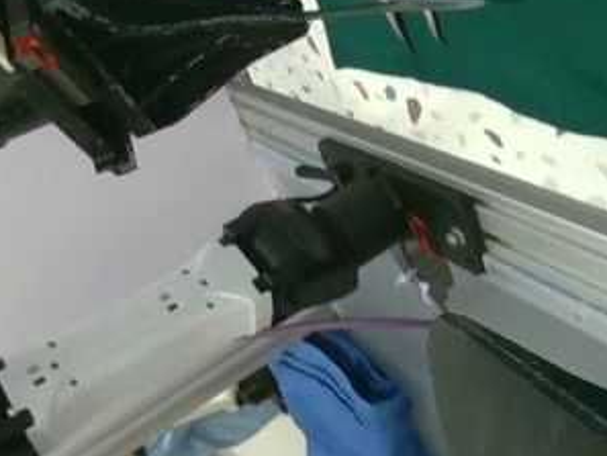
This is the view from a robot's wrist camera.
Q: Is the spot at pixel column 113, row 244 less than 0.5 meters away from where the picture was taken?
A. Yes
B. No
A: B. No
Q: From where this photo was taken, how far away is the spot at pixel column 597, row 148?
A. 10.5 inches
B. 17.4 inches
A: B. 17.4 inches
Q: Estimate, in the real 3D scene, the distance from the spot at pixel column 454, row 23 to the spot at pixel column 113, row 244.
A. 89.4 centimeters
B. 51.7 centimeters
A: B. 51.7 centimeters
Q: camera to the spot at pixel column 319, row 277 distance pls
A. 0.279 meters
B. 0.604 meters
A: B. 0.604 meters
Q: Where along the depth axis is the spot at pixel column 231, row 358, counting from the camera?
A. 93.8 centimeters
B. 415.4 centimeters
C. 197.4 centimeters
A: A. 93.8 centimeters
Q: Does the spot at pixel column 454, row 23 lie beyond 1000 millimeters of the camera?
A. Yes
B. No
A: B. No
